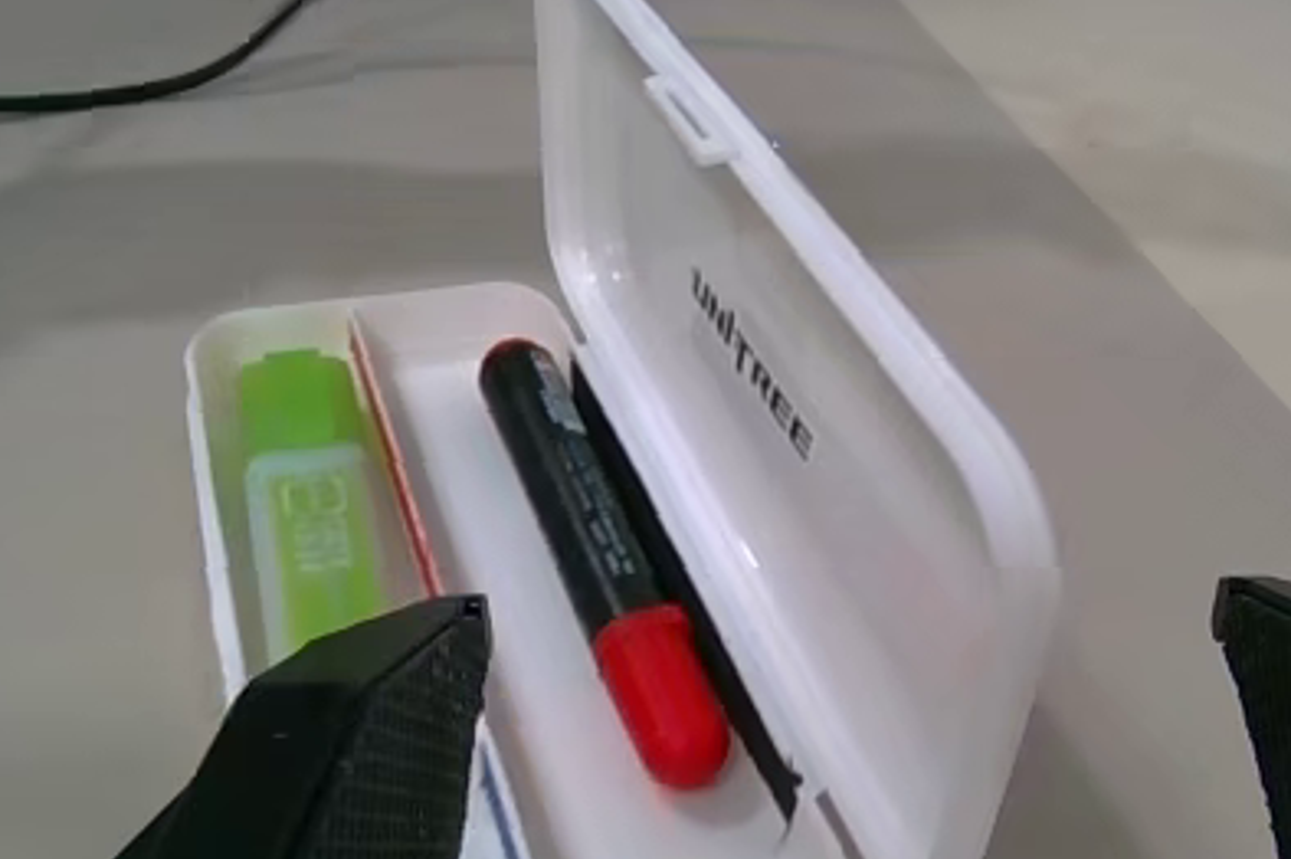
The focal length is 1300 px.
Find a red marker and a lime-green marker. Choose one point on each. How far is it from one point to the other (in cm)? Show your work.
Red marker: at (637, 631), depth ~ 23.7 cm
Lime-green marker: at (309, 473), depth ~ 26.1 cm
Offset in the image plane ~ 7.5 cm
Depth offset = 26.1 - 23.7 = 2.4 cm
Distance = sqrt(offset in the image plane**2 + depth offset**2) = sqrt(7.5**2 + 2.4**2) = 7.9 cm
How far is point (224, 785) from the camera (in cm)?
6.9
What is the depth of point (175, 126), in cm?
39.2
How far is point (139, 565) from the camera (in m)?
0.26
